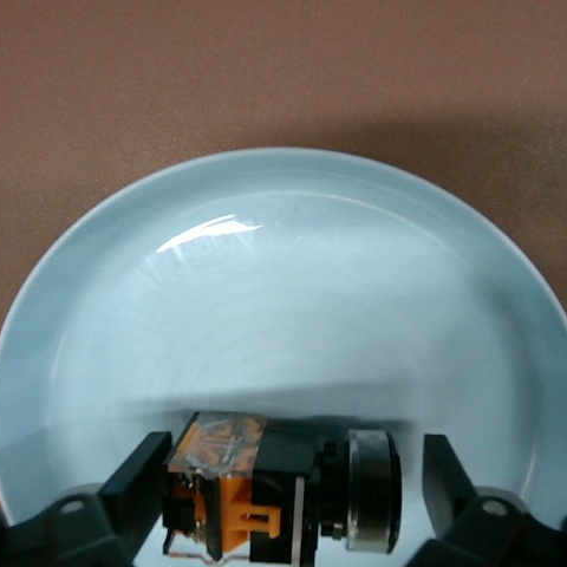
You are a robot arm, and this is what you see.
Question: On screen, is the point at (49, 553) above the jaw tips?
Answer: no

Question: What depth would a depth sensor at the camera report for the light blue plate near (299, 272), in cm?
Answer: roughly 13.9 centimetres

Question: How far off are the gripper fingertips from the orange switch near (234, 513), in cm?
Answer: roughly 4.3 centimetres

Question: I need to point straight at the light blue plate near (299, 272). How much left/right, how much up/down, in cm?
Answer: right by 0.2 centimetres, up by 6.9 centimetres

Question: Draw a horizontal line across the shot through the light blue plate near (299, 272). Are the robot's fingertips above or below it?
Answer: below

